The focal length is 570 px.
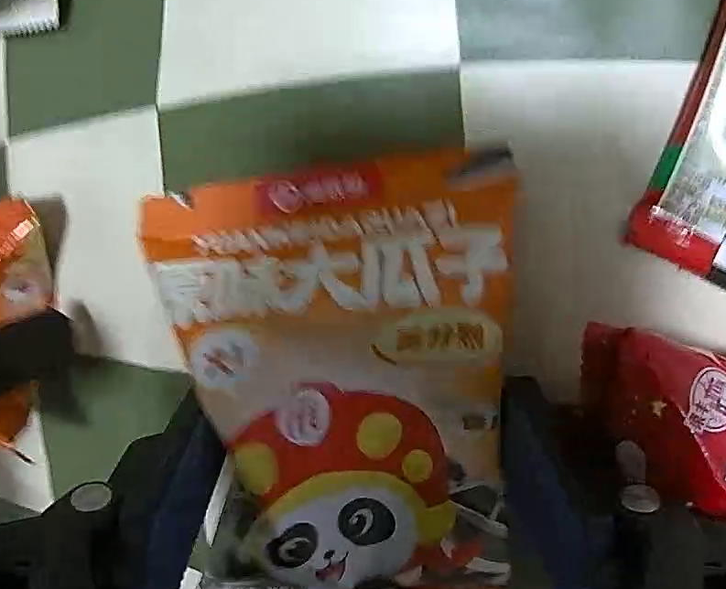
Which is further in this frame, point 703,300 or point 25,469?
point 25,469

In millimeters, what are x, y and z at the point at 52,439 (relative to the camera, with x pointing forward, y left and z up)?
(203, 127, -63)

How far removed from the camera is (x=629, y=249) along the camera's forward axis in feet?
0.39

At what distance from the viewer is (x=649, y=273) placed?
12.0 cm

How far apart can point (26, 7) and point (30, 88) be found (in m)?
0.03

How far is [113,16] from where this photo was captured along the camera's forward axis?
0.503 ft

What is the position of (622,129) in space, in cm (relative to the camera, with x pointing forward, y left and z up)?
(11.5, -5.9, 3.6)

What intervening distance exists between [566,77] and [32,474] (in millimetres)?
255

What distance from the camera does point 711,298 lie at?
11.5cm

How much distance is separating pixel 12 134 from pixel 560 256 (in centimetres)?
19.4

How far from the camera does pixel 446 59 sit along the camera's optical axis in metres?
0.12

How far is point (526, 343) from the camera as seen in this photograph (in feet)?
0.43

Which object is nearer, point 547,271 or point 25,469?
point 547,271

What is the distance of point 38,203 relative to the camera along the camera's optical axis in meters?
0.18

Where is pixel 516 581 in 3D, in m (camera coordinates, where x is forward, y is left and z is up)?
(0.149, -0.045, -0.087)

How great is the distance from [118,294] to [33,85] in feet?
0.28

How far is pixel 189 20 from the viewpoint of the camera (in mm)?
144

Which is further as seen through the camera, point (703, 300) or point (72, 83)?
point (72, 83)

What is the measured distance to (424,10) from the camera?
12.3 centimetres
